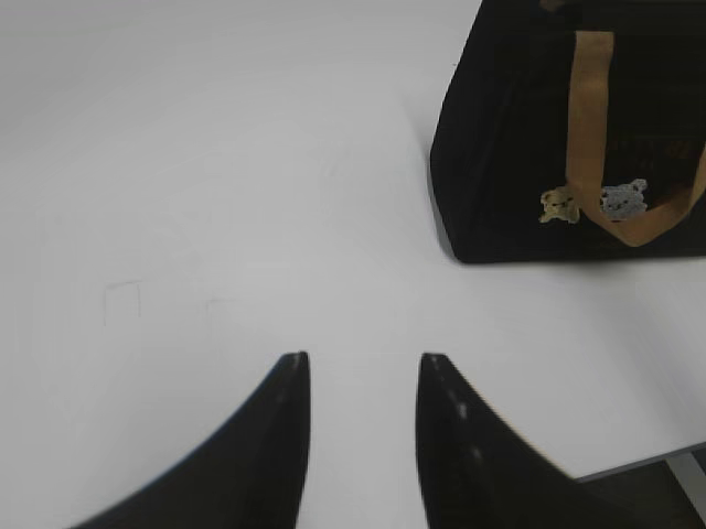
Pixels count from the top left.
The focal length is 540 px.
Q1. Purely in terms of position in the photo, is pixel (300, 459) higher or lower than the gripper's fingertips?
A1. Lower

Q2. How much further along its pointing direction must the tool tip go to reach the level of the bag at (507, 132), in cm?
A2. Approx. 24.6 cm

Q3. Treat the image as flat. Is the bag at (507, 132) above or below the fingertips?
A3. Above

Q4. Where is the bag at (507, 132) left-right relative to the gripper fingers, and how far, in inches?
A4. Right: 3.6 in

